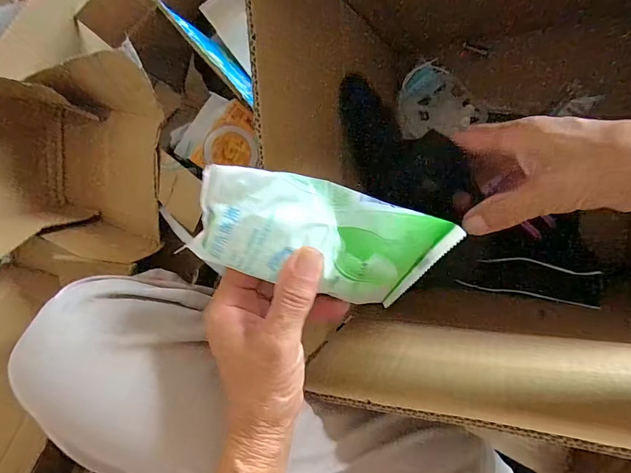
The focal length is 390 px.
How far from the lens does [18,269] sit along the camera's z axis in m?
0.554

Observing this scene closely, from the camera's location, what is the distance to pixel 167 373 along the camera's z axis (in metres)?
0.270

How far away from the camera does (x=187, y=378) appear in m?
0.279

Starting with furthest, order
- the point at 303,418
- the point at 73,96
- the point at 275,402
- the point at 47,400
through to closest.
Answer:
the point at 73,96
the point at 303,418
the point at 47,400
the point at 275,402

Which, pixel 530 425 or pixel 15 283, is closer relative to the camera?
pixel 530 425

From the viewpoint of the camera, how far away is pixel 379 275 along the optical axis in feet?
0.805

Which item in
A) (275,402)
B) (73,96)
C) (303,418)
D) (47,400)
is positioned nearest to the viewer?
(275,402)

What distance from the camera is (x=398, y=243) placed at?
0.763 ft

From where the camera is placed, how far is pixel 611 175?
216 millimetres

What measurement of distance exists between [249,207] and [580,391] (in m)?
0.265

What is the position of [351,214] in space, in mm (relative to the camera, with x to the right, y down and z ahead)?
(23, -14, 246)

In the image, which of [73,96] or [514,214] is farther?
[73,96]

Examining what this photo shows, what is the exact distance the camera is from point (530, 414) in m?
0.274

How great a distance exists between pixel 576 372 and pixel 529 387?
1.57 inches

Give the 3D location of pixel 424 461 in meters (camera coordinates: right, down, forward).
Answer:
(0.088, 0.181, 0.311)

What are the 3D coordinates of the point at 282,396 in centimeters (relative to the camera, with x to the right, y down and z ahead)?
(-2.0, 9.4, 22.8)

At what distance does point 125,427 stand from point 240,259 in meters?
0.142

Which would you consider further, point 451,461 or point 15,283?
point 15,283

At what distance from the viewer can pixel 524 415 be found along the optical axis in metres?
0.275

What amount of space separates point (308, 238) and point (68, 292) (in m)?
0.187

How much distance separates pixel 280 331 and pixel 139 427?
12.8 centimetres

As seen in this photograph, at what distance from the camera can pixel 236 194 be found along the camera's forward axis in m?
0.215
